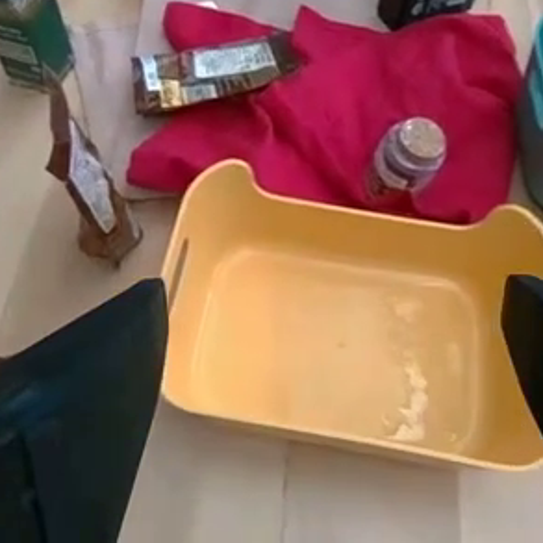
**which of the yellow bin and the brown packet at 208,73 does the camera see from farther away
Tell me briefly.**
It would be the brown packet.

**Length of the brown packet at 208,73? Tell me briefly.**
I'd guess 5.0 inches.

